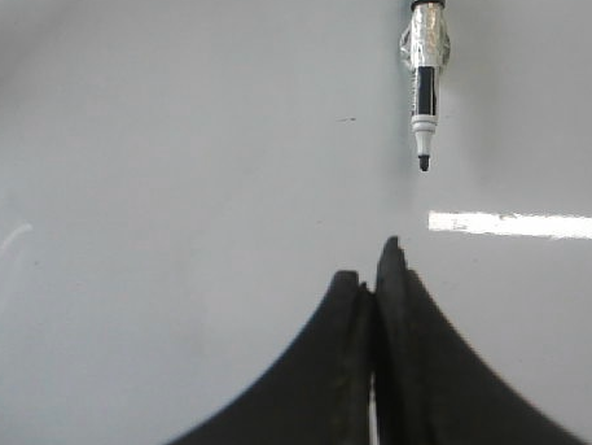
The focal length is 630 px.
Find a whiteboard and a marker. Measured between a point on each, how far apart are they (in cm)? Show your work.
Whiteboard: at (156, 148), depth: about 37.2 cm
Marker: at (425, 56), depth: about 35.8 cm
Gap in the image plane: about 16.5 cm
Depth gap = 37.2 - 35.8 = 1.4 cm
Distance = sqrt(gap in the image plane^2 + depth gap^2) = sqrt(16.5^2 + 1.4^2) = 16.6 cm
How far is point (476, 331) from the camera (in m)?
0.356
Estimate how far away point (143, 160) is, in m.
0.371
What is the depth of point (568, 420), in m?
0.347
